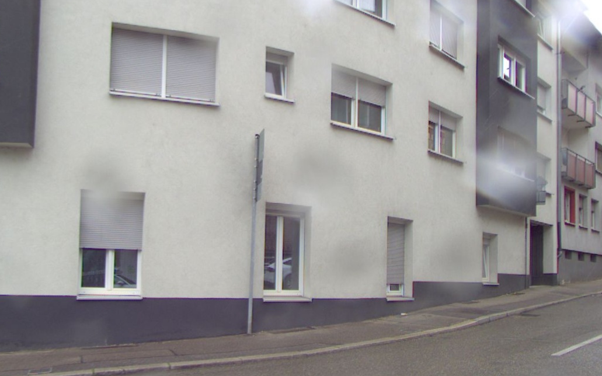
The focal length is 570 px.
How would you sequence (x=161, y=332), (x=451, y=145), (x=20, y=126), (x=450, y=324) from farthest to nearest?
(x=451, y=145)
(x=450, y=324)
(x=161, y=332)
(x=20, y=126)

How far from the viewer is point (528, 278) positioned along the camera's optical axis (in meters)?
24.9

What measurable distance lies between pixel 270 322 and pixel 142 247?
10.4 ft

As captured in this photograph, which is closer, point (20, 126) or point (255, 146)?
point (20, 126)

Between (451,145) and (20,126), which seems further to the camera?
(451,145)

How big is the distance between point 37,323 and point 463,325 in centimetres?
936

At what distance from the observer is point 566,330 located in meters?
12.3

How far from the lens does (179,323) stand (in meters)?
11.1

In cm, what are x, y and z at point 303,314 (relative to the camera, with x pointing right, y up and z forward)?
(3, -270, 1265)

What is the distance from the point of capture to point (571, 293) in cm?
2097

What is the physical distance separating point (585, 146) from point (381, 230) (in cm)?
1885

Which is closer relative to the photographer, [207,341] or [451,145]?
[207,341]

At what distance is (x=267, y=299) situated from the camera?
39.7ft

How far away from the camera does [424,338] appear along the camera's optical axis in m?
11.8

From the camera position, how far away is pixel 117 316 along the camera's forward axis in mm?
10601

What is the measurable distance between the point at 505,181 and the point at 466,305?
209 inches

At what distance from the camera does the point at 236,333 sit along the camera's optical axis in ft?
38.2

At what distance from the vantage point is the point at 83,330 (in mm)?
10372

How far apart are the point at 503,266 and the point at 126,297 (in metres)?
14.3

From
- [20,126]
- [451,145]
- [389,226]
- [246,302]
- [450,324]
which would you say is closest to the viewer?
[20,126]

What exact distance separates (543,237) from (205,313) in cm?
1774

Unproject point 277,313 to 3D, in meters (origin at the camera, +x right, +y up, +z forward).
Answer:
(-0.52, -2.61, 12.31)

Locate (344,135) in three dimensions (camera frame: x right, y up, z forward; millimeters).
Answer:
(951, 1167, 13927)
